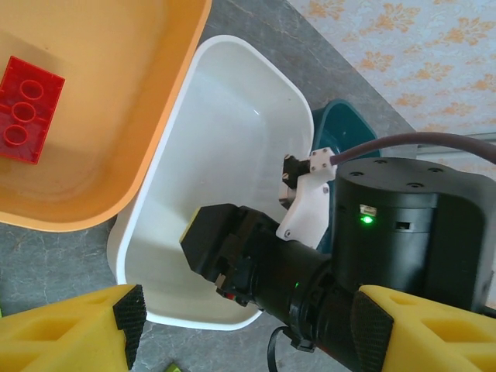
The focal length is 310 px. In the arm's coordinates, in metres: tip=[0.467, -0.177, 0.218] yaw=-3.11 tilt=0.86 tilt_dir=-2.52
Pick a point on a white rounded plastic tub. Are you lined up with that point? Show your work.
White rounded plastic tub: pixel (240, 116)
Spot straight below the gripper: (75, 229)
Gap right in the picture ≈ 0.171 m
Gap up in the picture ≈ 0.110 m
Picture right, in the arm's axes = (cos(yaw), sin(yaw)) = (cos(-3.11), sin(-3.11)) = (-1.000, -0.032)
Picture up, in the arm's axes = (-sin(yaw), cos(yaw)) = (0.032, -1.000)
Move = gap right * picture right + gap up * picture up = 0.171 * (-1.000, -0.032) + 0.110 * (0.032, -1.000) = (-0.167, -0.115) m
Target = tip + move = (0.467, -0.177) + (-0.167, -0.115) = (0.300, -0.292) m
Length of the move = sqrt((-0.167)^2 + (-0.115)^2) = 0.203 m
Lined up (within 0.02 m)? 0.203 >= 0.02, so no
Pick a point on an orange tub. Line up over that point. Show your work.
Orange tub: pixel (121, 53)
Spot straight below the gripper: (75, 229)
Gap right in the picture ≈ 0.038 m
Gap up in the picture ≈ 0.148 m
Picture right, in the arm's axes = (cos(yaw), sin(yaw)) = (cos(-3.11), sin(-3.11)) = (-1.000, -0.032)
Picture up, in the arm's axes = (-sin(yaw), cos(yaw)) = (0.032, -1.000)
Move = gap right * picture right + gap up * picture up = 0.038 * (-1.000, -0.032) + 0.148 * (0.032, -1.000) = (-0.033, -0.149) m
Target = tip + move = (0.467, -0.177) + (-0.033, -0.149) = (0.434, -0.326) m
Length of the move = sqrt((-0.033)^2 + (-0.149)^2) = 0.153 m
Lined up already (within 0.02 m)? 0.153 >= 0.02, so no
